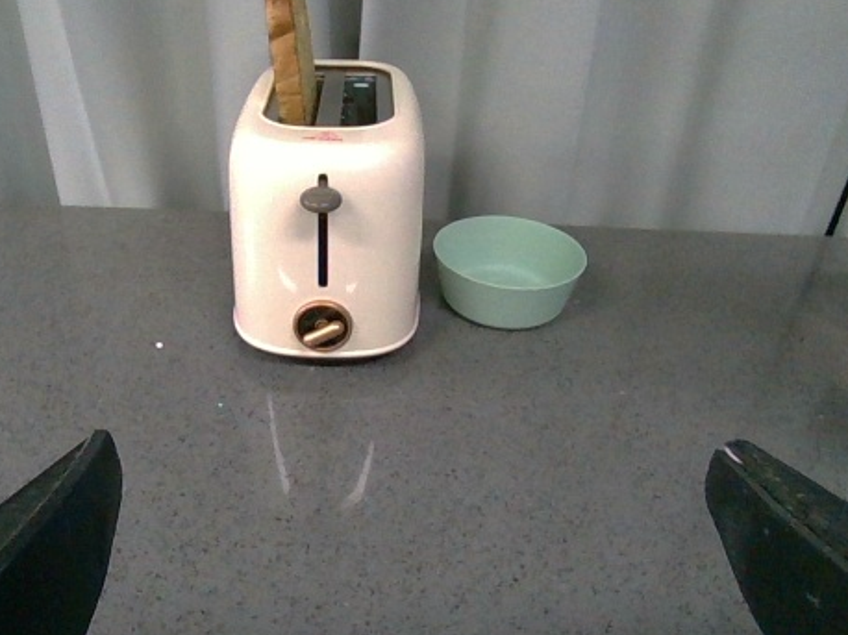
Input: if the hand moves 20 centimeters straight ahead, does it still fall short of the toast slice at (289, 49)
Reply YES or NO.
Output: YES
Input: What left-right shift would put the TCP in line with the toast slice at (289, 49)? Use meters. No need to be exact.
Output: 0.04 meters left to line up with the toast slice at (289, 49).
